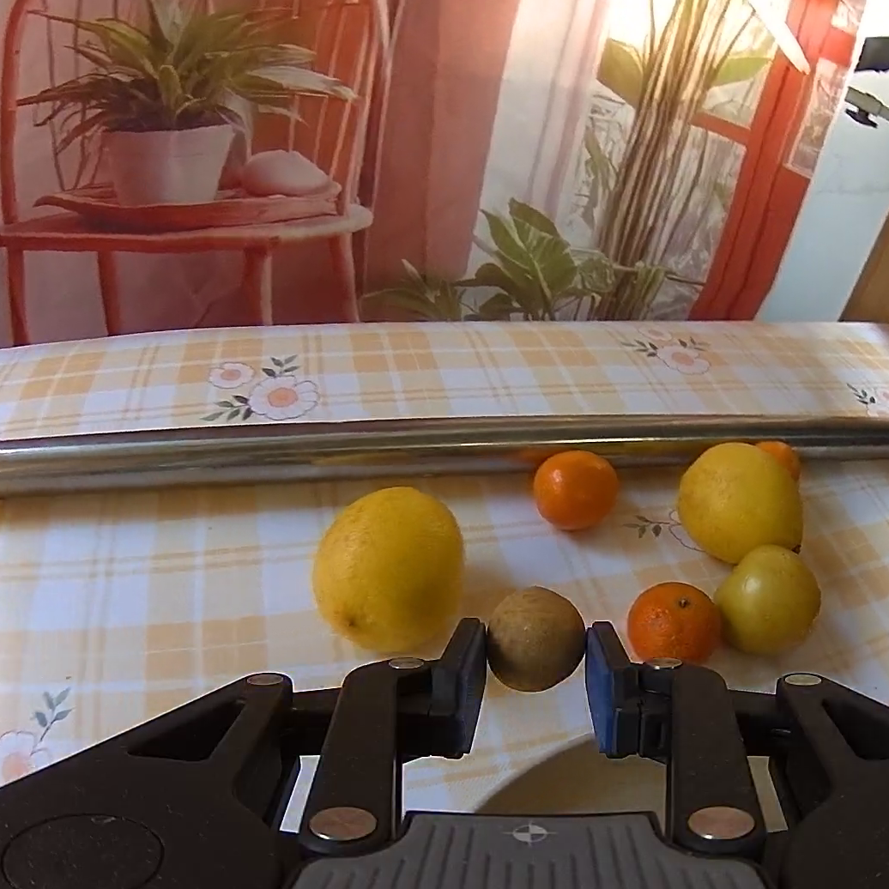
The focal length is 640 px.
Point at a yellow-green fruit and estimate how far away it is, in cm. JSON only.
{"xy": [388, 562], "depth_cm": 21.0}
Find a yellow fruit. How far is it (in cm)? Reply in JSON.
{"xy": [769, 597], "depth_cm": 24.4}
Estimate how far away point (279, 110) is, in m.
0.50
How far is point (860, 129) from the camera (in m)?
0.78
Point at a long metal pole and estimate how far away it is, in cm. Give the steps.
Pixel: (412, 446)
Opposite edges: (476, 417), (478, 472)
Size in pixels = sqrt((478 - 476)**2 + (472 - 417)**2) = 55 px
Actual size ~ 2.6 cm
Distance from the camera = focal length * actual size / size in pixels = 640 * 2.6 / 55 = 30.3 cm
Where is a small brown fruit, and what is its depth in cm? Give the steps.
Pixel: (535, 631)
Opposite edges: (536, 587), (536, 691)
Size in pixels = 691 - 587 = 104 px
Actual size ~ 2.5 cm
Distance from the camera = focal length * actual size / size in pixels = 640 * 2.5 / 104 = 15.4 cm
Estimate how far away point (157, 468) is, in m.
0.25
